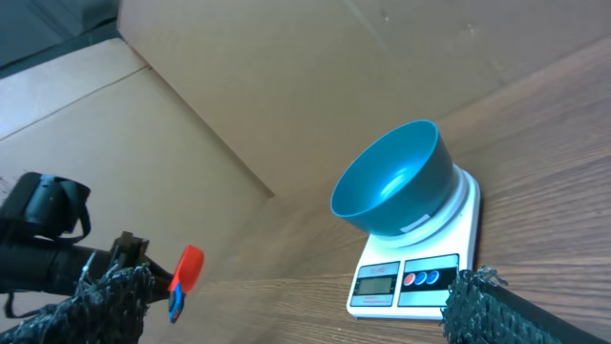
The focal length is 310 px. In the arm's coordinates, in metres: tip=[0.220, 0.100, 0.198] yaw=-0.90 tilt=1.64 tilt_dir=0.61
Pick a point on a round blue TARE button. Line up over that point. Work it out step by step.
Round blue TARE button: at (421, 277)
Going straight down, the gripper lands: below the picture
Gap right in the picture ≈ -0.010 m
Gap up in the picture ≈ 0.193 m
Picture right, in the arm's axes = (cos(yaw), sin(yaw)) = (cos(-0.90), sin(-0.90)) = (0.622, -0.783)
Picture up, in the arm's axes = (-sin(yaw), cos(yaw)) = (0.783, 0.622)
Move = gap right × picture right + gap up × picture up = -0.010 × (0.622, -0.783) + 0.193 × (0.783, 0.622) = (0.145, 0.128) m
New position = tip + move = (0.220, 0.100) + (0.145, 0.128) = (0.365, 0.228) m
Length of the move = √(0.145² + 0.128²) = 0.193 m
Lined up already (within 0.02 m)? 0.193 ≥ 0.02, so no
